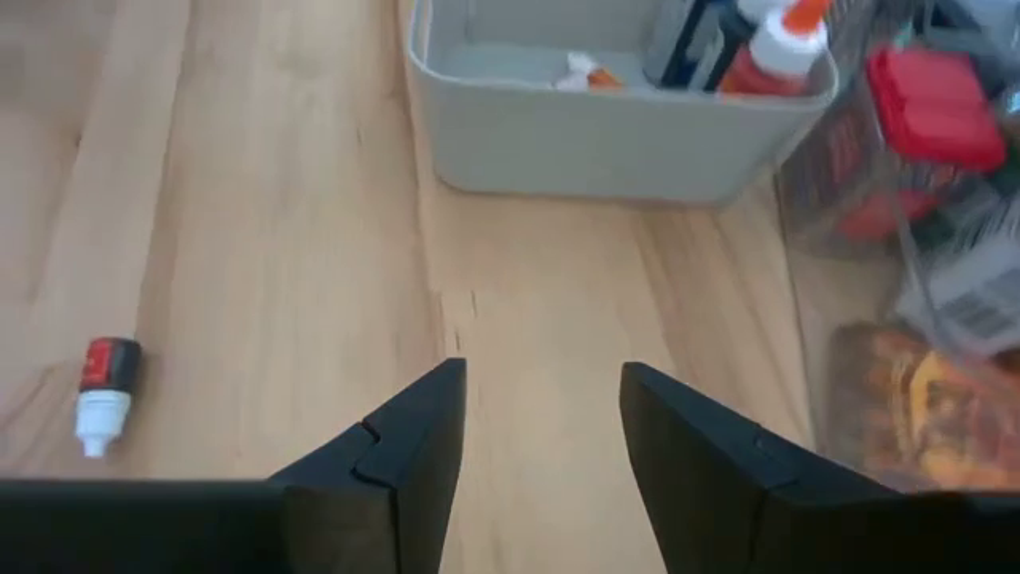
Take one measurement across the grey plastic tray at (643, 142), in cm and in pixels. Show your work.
True size ≈ 17.8 cm
Opposite edges: (420, 89), (823, 108)
Apparent size = √((823 - 420)² + (108 - 89)²) = 403 px
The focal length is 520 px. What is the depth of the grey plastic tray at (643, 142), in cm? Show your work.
Depth = focal length · true size / apparent size = 520 · 17.8 / 403 = 23.0 cm
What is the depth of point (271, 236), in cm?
26.9
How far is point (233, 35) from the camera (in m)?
0.337
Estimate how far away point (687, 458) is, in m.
0.075
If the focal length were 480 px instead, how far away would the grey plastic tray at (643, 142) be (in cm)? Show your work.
Depth = focal length · true size / apparent size = 480 · 17.8 / 403 = 21.2 cm
